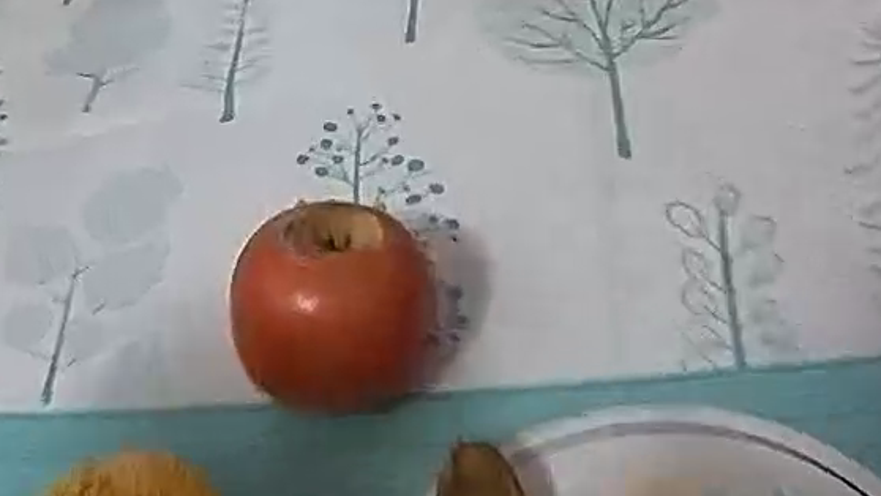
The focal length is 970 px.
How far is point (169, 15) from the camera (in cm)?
43.8
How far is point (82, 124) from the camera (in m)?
0.41
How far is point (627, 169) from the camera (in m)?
0.34
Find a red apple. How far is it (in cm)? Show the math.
Location: (337, 293)
Edge pixels: (333, 202), (333, 409)
Apparent size = 409 − 202 = 207 px
True size ≈ 6.3 cm
Distance from the camera = focal length × true size / apparent size = 970 × 6.3 / 207 = 29.5 cm
